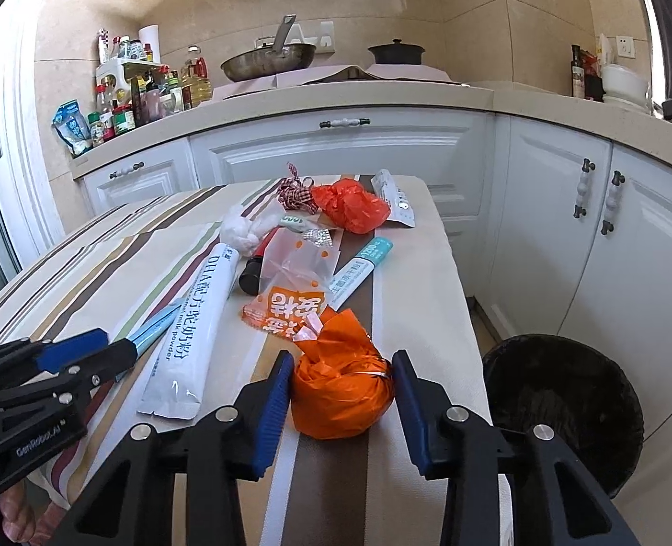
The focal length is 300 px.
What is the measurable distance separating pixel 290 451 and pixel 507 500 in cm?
9.3

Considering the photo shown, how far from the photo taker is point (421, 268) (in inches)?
8.52

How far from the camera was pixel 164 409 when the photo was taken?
0.119m

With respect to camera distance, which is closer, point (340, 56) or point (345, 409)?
point (345, 409)

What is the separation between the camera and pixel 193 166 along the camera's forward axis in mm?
661

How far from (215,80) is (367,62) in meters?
0.637

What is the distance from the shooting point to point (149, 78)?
75.5cm

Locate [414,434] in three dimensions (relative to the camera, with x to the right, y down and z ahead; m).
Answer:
(0.022, 0.047, 0.074)

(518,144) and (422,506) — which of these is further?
(518,144)

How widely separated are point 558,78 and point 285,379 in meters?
1.129

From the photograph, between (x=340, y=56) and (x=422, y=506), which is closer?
(x=422, y=506)

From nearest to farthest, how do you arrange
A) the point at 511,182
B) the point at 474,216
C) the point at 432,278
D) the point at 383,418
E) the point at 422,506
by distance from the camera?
the point at 422,506, the point at 383,418, the point at 432,278, the point at 511,182, the point at 474,216

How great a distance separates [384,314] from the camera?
0.177 meters

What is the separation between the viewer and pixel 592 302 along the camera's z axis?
1.357 feet

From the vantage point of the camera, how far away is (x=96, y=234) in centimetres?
42.3

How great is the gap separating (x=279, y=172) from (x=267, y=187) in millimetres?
260

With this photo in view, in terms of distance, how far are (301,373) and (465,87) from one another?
0.776 m

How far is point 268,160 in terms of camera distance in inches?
26.90

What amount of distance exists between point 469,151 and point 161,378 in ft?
2.699

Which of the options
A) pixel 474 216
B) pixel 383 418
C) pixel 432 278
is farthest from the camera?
pixel 474 216

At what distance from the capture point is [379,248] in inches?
8.76

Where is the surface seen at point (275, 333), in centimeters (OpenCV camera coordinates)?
(-3.6, 3.6, 17.0)

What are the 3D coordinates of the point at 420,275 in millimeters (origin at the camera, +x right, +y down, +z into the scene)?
(61, 2, 208)
